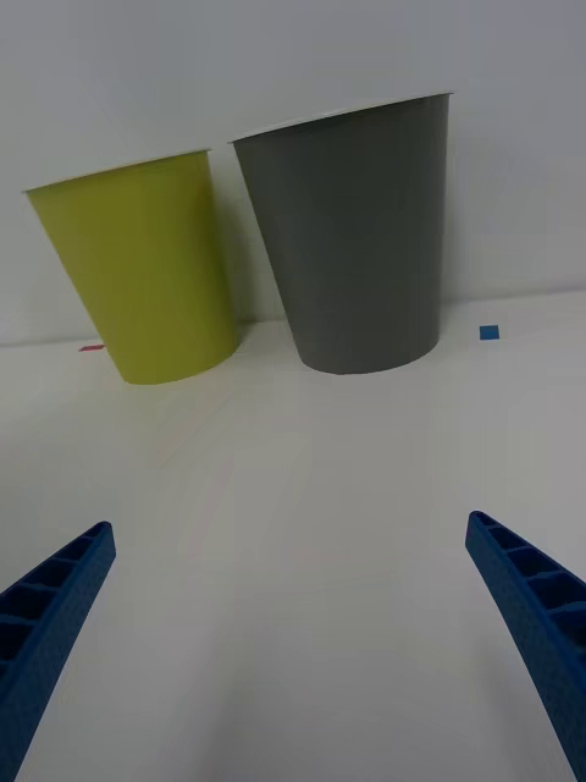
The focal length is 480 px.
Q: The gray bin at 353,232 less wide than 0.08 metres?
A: No.
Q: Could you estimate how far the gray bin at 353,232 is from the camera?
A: Maybe 41.1 centimetres.
